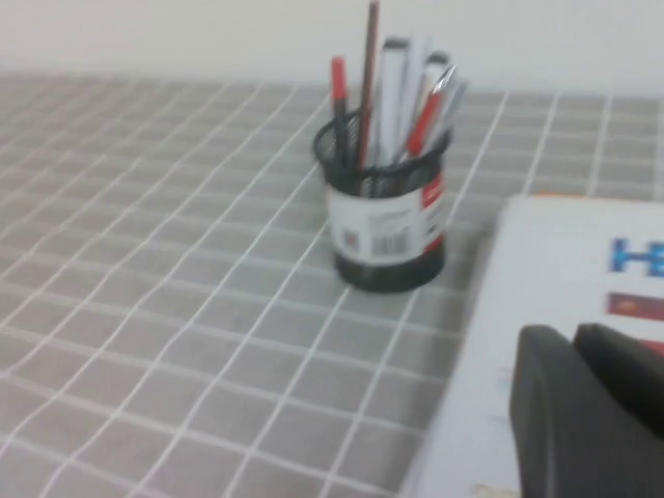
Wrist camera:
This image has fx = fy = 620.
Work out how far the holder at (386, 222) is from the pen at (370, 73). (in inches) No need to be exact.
4 in.
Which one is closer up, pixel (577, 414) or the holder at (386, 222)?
Pixel (577, 414).
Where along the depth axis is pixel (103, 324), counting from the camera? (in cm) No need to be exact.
45 cm.
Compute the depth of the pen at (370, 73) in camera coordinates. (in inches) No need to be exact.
16 in.
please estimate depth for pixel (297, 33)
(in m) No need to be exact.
0.72 m.
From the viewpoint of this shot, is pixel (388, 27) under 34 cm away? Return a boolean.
False
